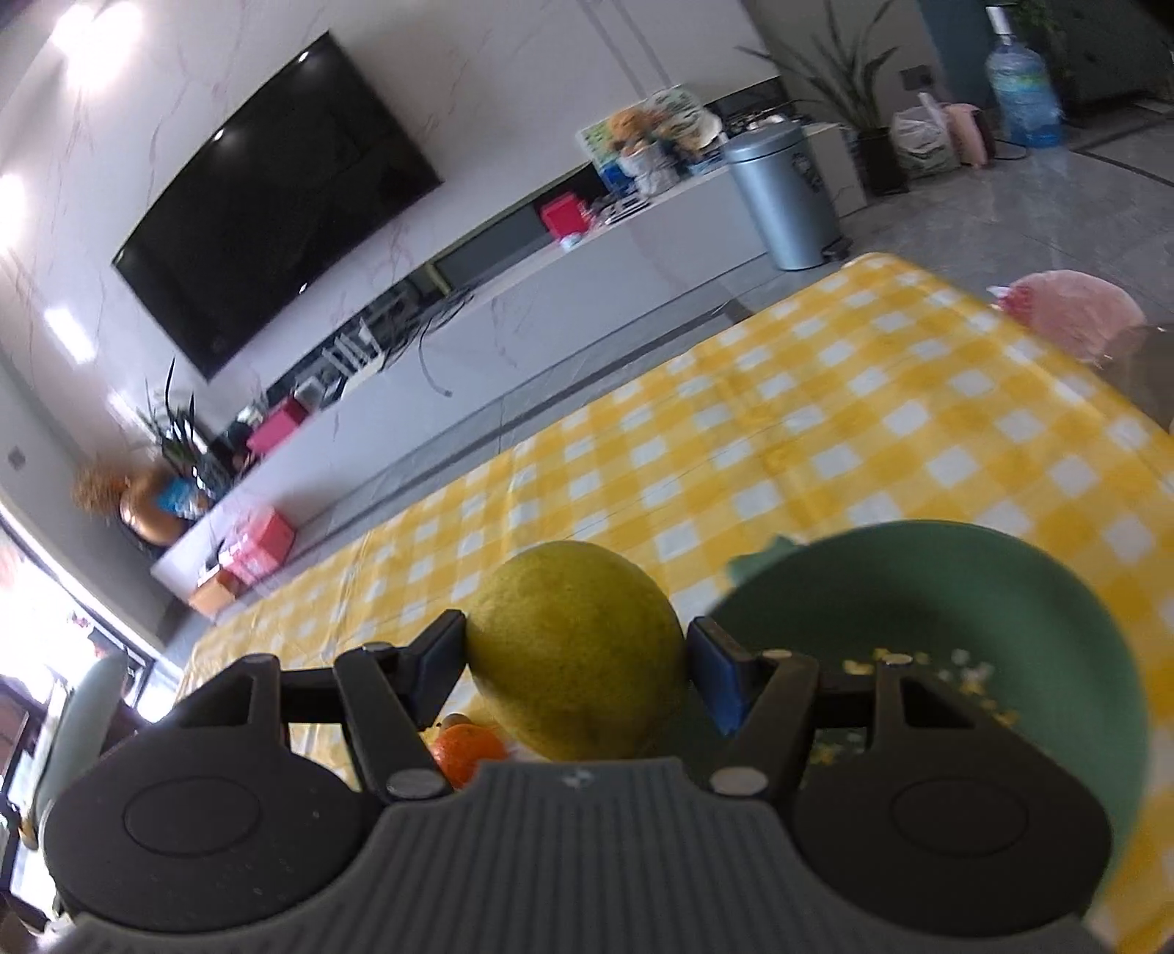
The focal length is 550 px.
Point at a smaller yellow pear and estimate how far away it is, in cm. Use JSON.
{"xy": [580, 654], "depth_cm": 11.3}
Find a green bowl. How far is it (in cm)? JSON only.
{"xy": [954, 610], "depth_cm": 19.7}
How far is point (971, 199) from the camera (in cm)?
120.8
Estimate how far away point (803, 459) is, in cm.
36.1
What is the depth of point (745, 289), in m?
1.464
